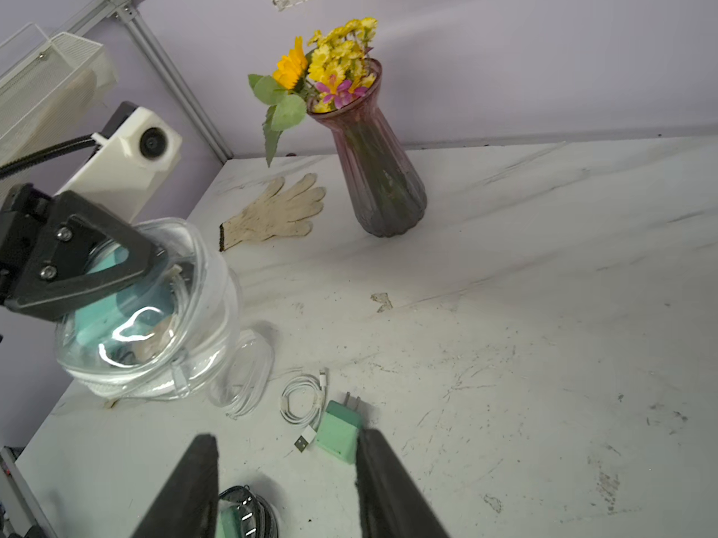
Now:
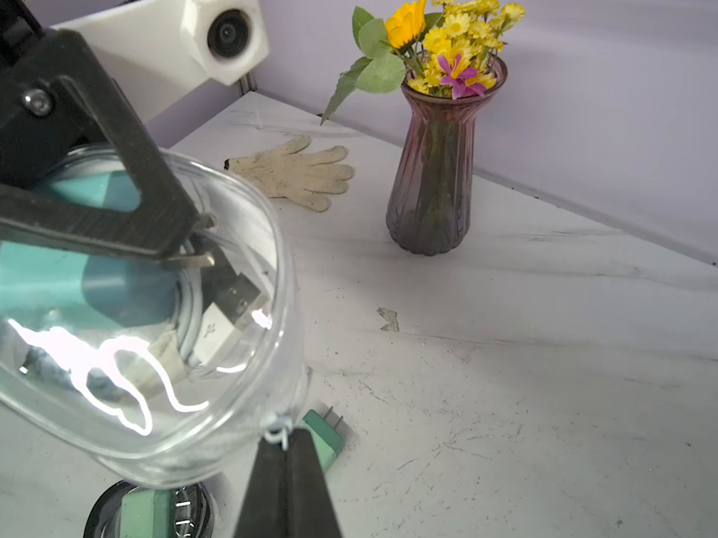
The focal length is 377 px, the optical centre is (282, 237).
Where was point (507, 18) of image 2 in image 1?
[367, 29]
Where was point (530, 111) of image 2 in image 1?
[443, 79]
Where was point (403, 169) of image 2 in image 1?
[351, 173]
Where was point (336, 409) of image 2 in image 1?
[353, 393]
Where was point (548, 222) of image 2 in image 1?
[498, 162]
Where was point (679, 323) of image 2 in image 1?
[634, 201]
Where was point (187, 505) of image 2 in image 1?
[251, 517]
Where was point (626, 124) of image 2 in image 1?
[521, 55]
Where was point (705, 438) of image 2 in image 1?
[681, 293]
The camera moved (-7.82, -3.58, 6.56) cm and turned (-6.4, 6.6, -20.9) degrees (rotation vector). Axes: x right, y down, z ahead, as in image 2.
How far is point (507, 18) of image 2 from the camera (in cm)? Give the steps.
Same point in image 1: (367, 29)
Lens distortion: small, but non-square pixels can throw off triangulation
Depth by eye ≈ 34.0 cm
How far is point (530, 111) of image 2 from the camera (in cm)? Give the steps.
Same point in image 1: (443, 79)
Lens distortion: small, but non-square pixels can throw off triangulation
Depth by eye ≈ 49.8 cm
